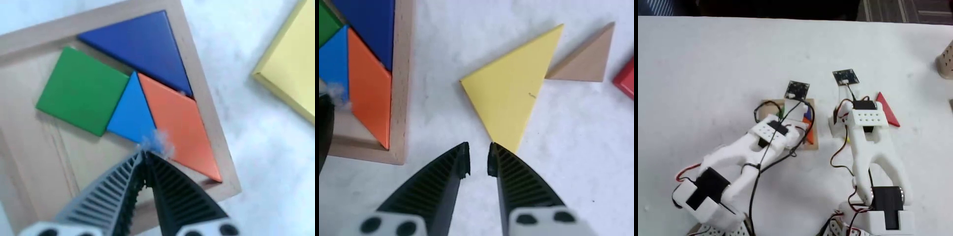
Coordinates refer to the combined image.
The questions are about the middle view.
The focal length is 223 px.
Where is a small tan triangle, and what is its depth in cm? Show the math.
Pixel: (587, 61)
Opposite edges: (577, 47), (603, 79)
Span in the image = sqrt((603 - 577)**2 + (79 - 47)**2) = 41 px
True span ~ 2.4 cm
Distance from the camera = focal length * true span / span in the image = 223 * 2.4 / 41 = 13.1 cm
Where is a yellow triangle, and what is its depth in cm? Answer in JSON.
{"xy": [516, 94], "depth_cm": 13.5}
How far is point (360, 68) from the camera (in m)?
0.136
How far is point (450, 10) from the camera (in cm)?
12.9
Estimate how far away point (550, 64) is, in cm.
13.5
